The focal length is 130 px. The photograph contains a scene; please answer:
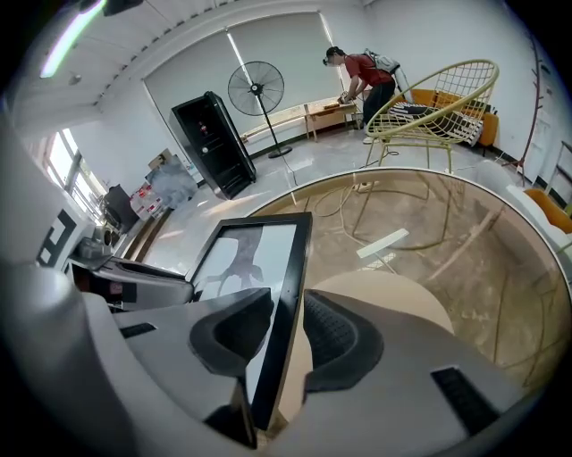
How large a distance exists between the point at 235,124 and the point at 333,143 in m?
1.809

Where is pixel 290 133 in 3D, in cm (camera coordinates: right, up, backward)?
(6.8, 164.4, -220.2)

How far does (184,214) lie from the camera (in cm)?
168.4

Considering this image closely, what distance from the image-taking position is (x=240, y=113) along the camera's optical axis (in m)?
1.987

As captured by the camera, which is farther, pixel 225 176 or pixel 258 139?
pixel 258 139

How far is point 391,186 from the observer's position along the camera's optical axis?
0.209 metres

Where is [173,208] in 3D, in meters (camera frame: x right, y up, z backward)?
(-2.102, 0.280, -2.094)

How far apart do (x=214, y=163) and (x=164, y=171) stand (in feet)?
4.416

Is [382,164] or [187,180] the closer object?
[382,164]

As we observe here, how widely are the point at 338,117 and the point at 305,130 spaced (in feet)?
2.454

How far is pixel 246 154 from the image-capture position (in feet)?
5.029

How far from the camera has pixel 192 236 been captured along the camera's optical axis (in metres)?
1.179

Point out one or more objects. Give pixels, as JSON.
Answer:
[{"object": "yellow wire chair", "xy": [438, 95]}]

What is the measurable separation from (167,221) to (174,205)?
382 mm

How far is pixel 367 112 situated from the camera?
1.094 meters

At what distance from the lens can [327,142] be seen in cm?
176.3

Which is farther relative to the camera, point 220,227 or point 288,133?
point 288,133

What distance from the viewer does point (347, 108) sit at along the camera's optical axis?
1580mm
